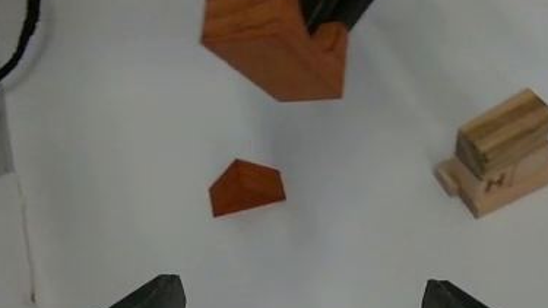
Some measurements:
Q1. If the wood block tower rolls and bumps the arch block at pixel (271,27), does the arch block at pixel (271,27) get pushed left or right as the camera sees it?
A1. left

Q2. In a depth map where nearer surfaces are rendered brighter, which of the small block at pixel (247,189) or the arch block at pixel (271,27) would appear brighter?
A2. the arch block

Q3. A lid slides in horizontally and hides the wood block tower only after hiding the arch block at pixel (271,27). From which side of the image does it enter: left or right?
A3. left

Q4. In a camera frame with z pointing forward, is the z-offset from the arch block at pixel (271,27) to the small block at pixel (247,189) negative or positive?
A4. positive

